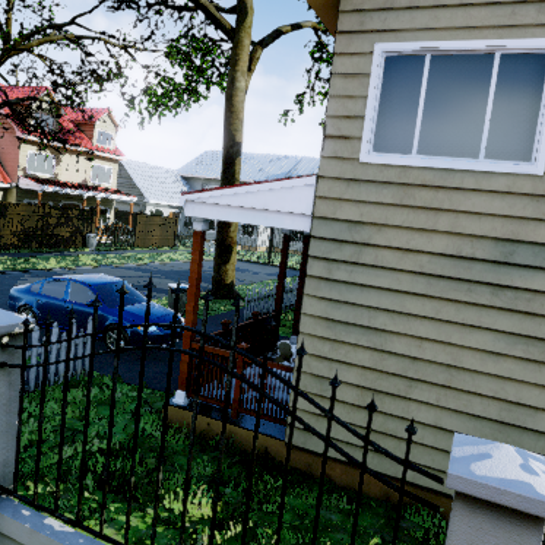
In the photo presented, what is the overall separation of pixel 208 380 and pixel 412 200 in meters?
4.39

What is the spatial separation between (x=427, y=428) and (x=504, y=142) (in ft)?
11.1

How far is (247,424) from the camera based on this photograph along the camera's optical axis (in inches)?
261

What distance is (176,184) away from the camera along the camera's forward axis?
45.0m

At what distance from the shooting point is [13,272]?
1973 cm

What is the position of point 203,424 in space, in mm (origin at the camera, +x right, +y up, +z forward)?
(-963, -2171, 6814)

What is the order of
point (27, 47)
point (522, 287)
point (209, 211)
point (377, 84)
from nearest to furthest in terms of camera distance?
point (522, 287) → point (377, 84) → point (209, 211) → point (27, 47)

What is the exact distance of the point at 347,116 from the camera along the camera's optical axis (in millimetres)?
5639

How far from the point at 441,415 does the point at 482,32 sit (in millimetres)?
4309

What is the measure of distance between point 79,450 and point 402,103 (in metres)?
5.94

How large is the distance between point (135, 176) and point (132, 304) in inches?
1238

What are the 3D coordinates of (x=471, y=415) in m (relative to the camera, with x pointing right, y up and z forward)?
(2.27, -1.62, 5.24)

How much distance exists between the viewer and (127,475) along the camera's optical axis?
19.0ft

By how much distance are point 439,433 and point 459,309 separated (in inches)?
58.3

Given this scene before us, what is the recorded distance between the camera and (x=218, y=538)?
478 centimetres

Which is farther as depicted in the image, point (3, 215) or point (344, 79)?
point (3, 215)

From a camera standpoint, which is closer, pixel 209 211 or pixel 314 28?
pixel 209 211

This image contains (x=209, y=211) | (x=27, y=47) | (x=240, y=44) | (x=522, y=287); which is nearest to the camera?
(x=522, y=287)

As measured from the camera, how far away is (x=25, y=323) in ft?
10.7

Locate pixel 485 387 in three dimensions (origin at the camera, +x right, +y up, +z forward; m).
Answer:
(2.40, -1.29, 5.14)

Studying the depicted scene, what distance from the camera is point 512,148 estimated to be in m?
4.93

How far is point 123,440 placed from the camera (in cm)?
664

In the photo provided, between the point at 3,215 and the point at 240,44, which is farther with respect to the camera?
the point at 3,215
